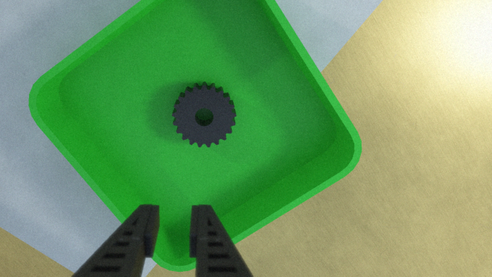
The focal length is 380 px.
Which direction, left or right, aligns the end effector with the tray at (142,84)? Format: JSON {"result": "left"}
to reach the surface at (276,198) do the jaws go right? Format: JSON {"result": true}
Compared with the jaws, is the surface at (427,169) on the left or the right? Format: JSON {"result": "right"}
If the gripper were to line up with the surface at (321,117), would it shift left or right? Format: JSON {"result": "right"}
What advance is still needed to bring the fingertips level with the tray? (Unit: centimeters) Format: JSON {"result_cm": 19.2}
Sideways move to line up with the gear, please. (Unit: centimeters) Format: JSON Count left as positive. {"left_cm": -0.4}
